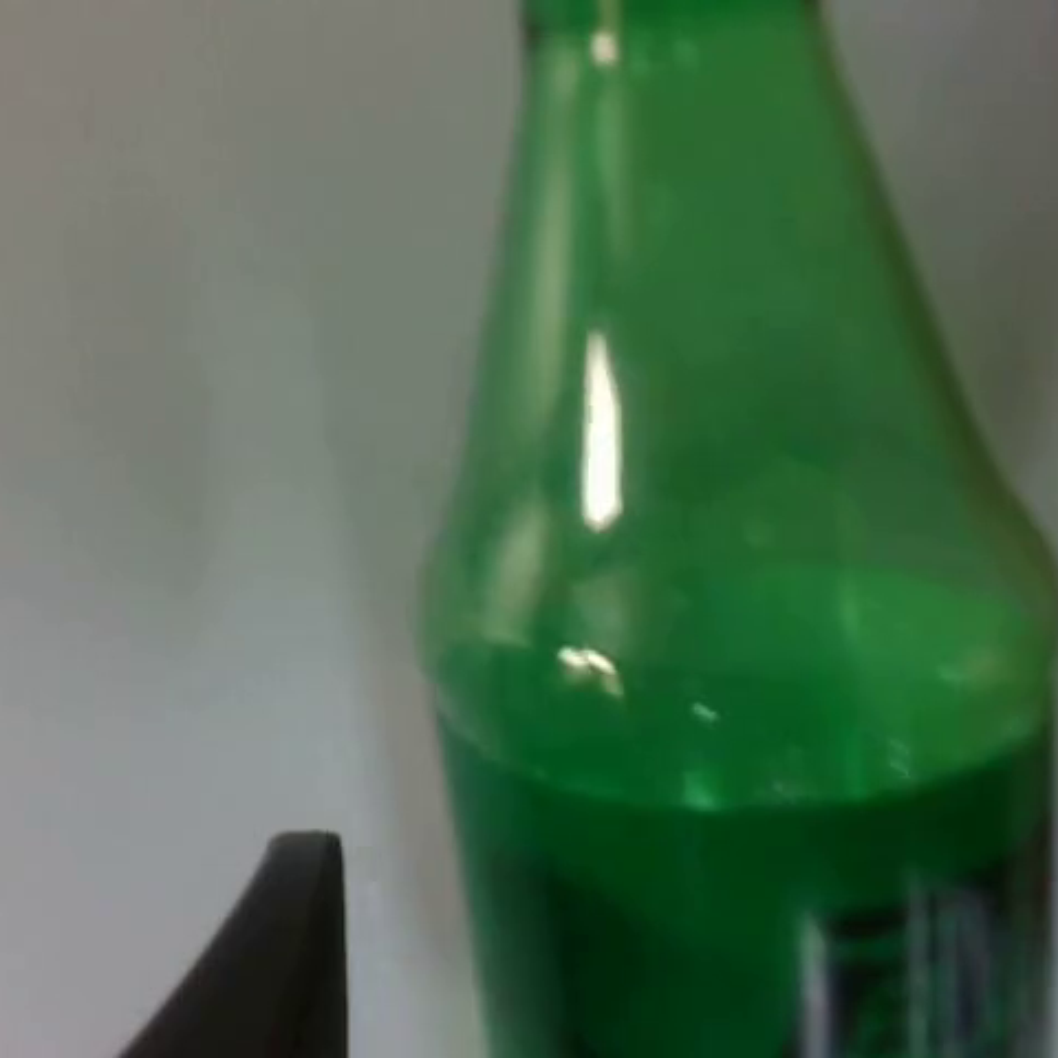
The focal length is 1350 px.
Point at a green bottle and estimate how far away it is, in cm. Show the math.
Pixel: (721, 402)
Endpoints: (444, 529), (1034, 529)
Span in pixels = 1034 - 444 = 590 px
Real span ≈ 7.5 cm
Distance from the camera = focal length * real span / span in pixels = 1350 * 7.5 / 590 = 17.2 cm
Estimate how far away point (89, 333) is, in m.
0.155
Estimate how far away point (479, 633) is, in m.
0.164
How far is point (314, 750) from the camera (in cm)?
17.1
